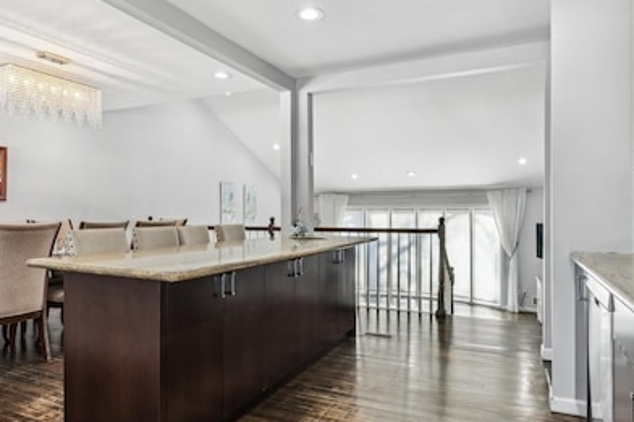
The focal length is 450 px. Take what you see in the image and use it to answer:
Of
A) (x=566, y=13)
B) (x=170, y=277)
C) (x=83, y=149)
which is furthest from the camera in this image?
(x=83, y=149)

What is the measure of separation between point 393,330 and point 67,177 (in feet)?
14.3

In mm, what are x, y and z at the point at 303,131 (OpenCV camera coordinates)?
(-152, -817, 4645)

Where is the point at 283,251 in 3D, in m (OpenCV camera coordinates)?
(-0.21, 0.25, 2.81)

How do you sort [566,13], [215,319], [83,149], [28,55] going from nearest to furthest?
[215,319], [566,13], [28,55], [83,149]

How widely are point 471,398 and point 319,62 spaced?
3.06 meters

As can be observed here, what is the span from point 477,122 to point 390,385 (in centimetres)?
449

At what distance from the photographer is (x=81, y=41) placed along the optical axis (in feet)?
11.9

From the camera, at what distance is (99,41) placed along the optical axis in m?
3.65

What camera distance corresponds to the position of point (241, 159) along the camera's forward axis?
873 centimetres

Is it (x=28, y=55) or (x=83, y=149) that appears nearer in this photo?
(x=28, y=55)

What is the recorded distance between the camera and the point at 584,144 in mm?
2614

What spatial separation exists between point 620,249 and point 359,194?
24.9ft

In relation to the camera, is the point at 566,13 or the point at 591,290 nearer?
the point at 591,290

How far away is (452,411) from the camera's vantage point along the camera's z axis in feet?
8.44

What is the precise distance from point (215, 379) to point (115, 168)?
15.8ft

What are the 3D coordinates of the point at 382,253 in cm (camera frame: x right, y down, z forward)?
(134, 87, 944)

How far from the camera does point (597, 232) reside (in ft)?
8.55

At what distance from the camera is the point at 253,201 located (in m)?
9.01

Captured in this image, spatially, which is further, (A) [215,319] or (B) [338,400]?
(B) [338,400]

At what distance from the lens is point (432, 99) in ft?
19.5

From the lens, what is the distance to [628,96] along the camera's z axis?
253 cm

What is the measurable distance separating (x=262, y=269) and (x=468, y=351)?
201 centimetres
